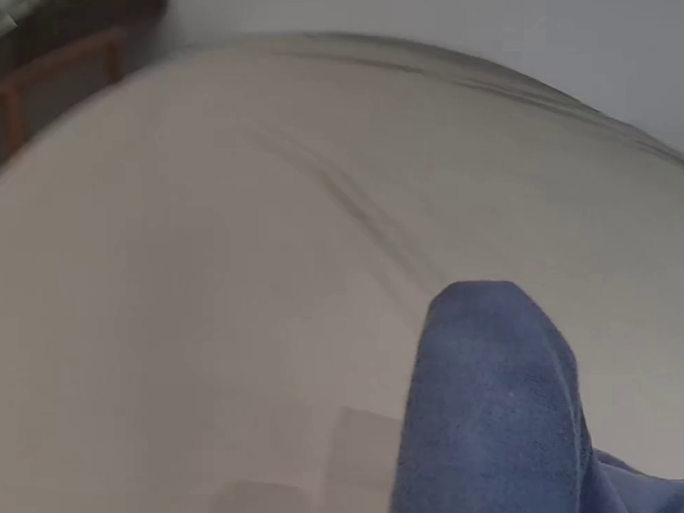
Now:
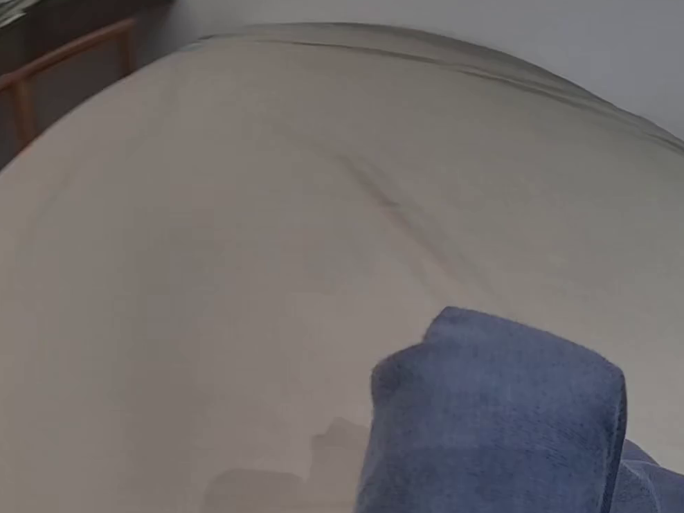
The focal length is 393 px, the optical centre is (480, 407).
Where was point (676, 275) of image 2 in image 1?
[667, 284]
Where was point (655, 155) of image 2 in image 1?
[645, 164]
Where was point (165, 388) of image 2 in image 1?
[167, 406]
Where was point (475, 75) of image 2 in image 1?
[466, 88]
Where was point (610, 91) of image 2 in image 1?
[599, 101]
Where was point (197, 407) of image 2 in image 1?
[200, 424]
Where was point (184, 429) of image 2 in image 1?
[187, 446]
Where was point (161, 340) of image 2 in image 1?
[163, 359]
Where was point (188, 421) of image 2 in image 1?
[191, 438]
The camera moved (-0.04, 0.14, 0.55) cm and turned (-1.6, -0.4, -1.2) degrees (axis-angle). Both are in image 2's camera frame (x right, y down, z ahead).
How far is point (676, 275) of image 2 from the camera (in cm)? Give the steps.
In image 1: (667, 284)
Lens distortion: too large to triangulate
Estimated depth: about 40.9 cm
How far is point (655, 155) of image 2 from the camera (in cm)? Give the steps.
In image 1: (645, 164)
Lens distortion: too large to triangulate
Estimated depth: about 73.0 cm
